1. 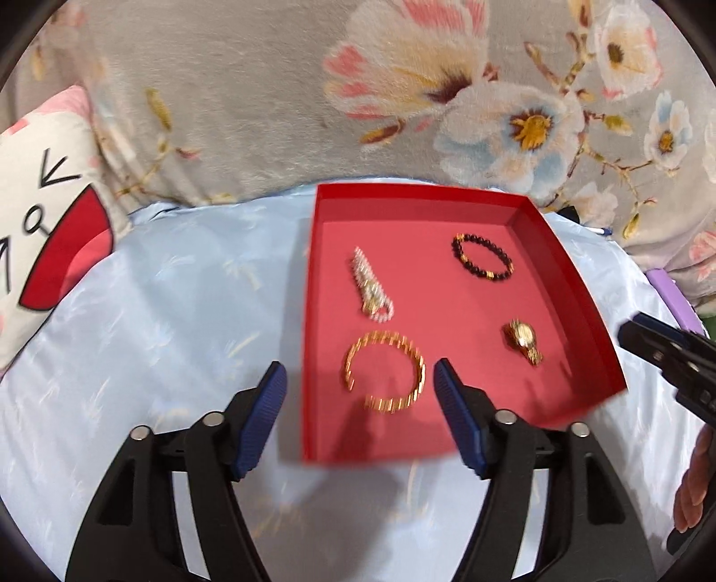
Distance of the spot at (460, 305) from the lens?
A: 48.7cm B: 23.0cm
B
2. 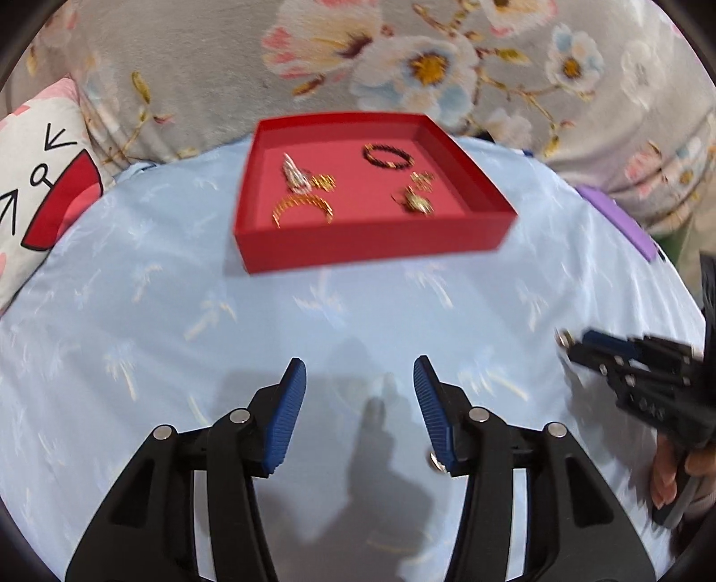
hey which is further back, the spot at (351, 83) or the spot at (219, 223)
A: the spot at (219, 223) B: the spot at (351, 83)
B
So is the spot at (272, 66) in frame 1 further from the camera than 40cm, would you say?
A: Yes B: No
B
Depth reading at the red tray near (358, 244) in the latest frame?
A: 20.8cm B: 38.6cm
A
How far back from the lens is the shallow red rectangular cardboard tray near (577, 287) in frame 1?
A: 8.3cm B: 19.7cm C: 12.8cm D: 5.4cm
B
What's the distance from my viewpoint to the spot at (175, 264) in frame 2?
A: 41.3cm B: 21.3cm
B
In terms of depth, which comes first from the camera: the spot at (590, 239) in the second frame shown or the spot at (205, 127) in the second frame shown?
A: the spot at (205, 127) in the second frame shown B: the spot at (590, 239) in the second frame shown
B
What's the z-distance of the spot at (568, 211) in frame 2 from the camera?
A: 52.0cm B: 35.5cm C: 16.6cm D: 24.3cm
B
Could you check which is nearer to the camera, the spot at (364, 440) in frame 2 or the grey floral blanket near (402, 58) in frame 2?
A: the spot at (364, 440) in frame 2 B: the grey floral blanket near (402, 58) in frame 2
A
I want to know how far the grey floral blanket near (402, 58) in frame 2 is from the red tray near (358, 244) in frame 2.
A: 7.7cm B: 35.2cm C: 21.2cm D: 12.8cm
B
